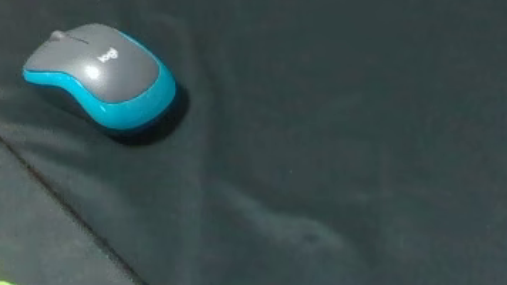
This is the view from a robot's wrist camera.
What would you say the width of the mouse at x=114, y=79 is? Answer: 5.1 centimeters.
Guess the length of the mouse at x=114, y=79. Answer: 8.0 centimeters.
